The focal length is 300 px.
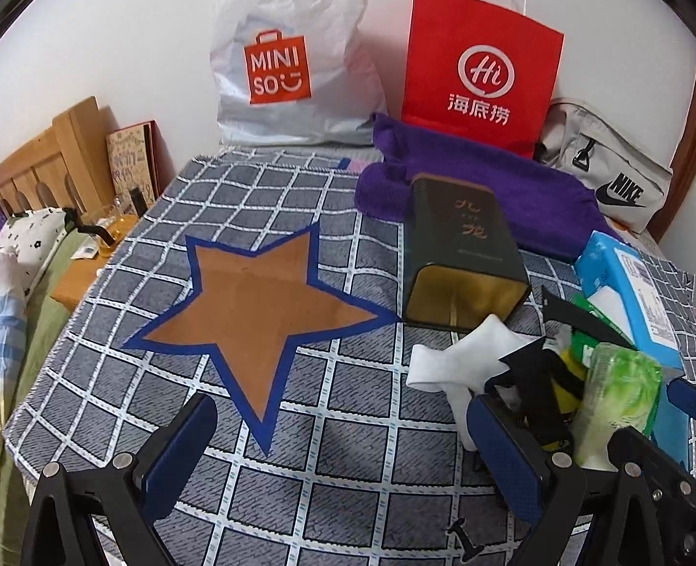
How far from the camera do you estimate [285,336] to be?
0.20 m

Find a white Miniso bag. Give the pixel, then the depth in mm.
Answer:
(288,65), 289 mm

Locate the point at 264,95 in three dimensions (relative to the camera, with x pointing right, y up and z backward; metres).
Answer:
(-0.107, 0.248, -0.325)

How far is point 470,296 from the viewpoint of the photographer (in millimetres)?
182

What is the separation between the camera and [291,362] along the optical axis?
0.18m

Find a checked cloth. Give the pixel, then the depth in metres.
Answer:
(299, 459), 0.144 metres

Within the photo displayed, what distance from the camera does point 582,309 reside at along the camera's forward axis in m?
0.15

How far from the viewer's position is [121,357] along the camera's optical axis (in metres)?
0.17

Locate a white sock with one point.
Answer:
(449, 362)

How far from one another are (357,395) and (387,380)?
2.2 centimetres

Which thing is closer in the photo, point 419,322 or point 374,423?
point 374,423

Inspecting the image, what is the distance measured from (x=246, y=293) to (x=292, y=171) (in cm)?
19.4

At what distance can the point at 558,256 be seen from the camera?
0.27 metres

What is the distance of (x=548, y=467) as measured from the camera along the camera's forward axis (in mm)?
57

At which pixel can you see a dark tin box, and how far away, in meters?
(459, 255), 0.174 meters

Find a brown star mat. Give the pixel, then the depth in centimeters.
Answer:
(255, 309), 21.1 centimeters

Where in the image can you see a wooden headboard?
(42, 163)

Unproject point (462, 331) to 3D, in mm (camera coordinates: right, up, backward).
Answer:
(86, -35, -210)

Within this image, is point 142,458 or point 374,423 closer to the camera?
point 142,458

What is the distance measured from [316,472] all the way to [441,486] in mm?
72

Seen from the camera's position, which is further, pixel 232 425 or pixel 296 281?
pixel 296 281

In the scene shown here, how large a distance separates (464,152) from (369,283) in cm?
30.8

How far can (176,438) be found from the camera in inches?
2.77
